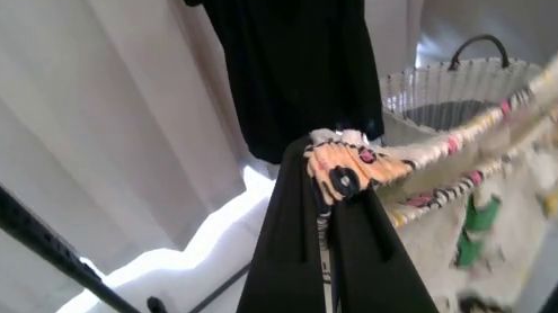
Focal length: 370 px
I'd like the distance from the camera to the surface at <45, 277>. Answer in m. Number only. 1.046
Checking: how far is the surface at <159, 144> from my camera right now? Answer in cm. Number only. 110.5
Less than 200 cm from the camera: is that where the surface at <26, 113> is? yes
